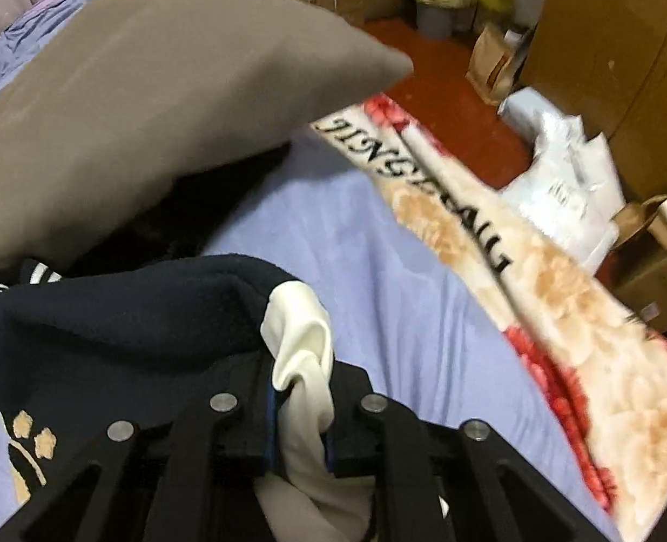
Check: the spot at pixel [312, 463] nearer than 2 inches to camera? No
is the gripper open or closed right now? it looks closed, with fabric pinched between its jaws.
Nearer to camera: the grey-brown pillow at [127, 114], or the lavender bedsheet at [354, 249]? The grey-brown pillow
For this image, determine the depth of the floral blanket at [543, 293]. ~10.1 inches
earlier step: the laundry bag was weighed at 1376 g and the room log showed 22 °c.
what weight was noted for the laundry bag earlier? the laundry bag was noted at 1376 g.
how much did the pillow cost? i can't tell the pillow's price from a photo.
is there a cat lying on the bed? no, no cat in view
